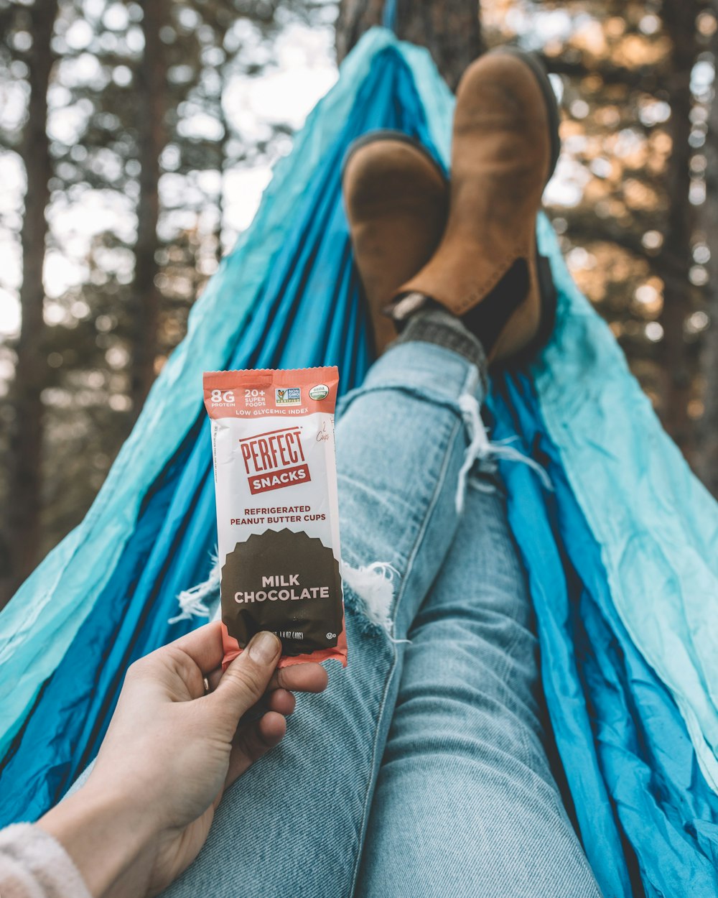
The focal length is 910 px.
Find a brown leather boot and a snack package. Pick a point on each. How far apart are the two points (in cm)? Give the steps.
Brown leather boot: at (496, 208), depth ≈ 77.0 cm
Snack package: at (276, 510), depth ≈ 39.0 cm
Gap across the image ≈ 27.6 cm
Depth gap = 77.0 − 39.0 = 38.0 cm
Straight-line distance = √(gap across the image² + depth gap²) = √(27.6² + 38.0²) = 47.0 cm
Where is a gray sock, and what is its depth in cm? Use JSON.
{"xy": [444, 333], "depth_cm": 68.7}
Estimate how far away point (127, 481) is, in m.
0.599
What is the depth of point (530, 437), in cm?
74.7
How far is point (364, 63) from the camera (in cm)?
90.8
